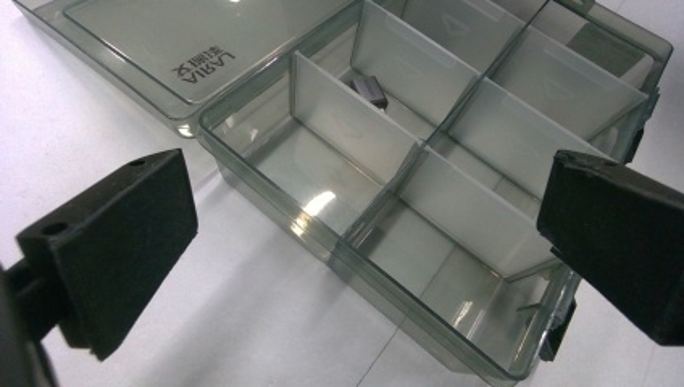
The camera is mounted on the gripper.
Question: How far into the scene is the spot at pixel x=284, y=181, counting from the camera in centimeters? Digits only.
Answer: 16.0

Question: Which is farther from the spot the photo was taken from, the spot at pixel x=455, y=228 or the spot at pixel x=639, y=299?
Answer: spot at pixel x=455, y=228

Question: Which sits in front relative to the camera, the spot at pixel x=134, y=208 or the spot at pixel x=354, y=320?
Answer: spot at pixel x=134, y=208

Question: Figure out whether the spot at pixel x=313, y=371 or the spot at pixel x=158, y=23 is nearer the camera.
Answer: spot at pixel x=313, y=371

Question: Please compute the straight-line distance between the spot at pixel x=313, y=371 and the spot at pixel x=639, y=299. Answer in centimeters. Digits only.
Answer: 10.3

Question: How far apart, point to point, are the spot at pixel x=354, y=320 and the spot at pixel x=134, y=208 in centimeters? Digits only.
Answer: 9.7

